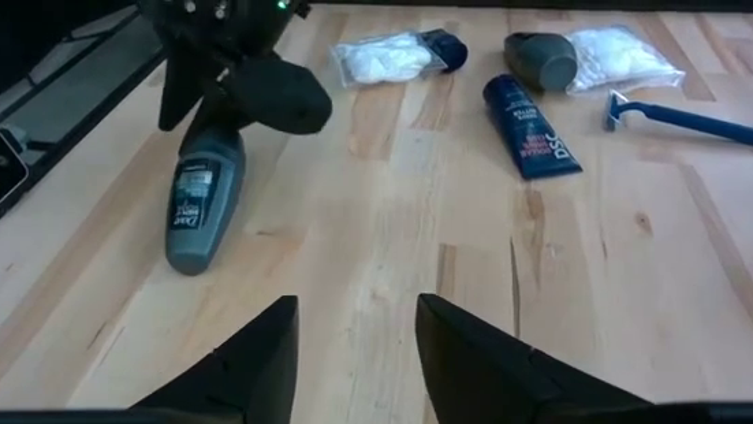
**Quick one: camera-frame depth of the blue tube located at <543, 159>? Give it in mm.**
324 millimeters.

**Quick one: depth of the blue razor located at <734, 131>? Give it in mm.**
332 millimeters.

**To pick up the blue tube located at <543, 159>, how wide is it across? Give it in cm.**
3.7 centimeters.

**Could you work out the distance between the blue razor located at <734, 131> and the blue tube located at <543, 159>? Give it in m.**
0.151 meters.

